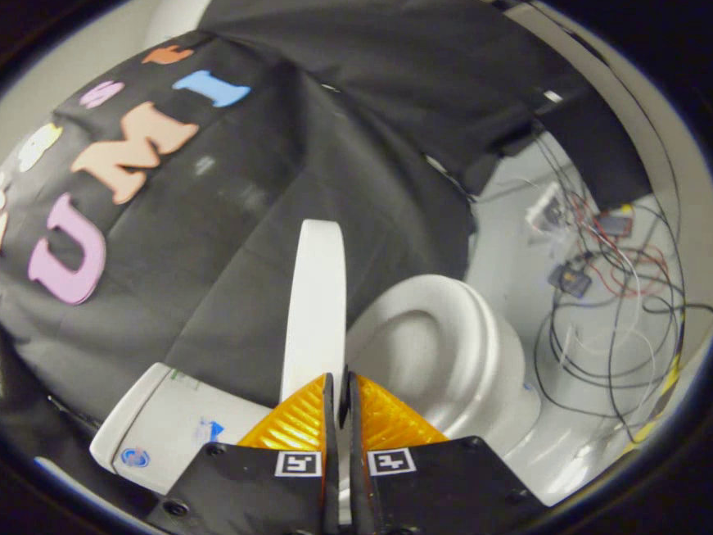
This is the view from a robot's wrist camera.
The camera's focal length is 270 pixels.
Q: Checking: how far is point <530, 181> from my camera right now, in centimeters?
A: ~67.2 centimeters
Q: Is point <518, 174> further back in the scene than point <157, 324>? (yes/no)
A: yes
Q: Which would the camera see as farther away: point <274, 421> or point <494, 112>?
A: point <494, 112>
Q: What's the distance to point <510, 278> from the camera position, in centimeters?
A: ~65.2 centimeters
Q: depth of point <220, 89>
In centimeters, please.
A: ~58.6 centimeters
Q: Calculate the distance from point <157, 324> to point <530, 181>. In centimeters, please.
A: ~115.0 centimeters
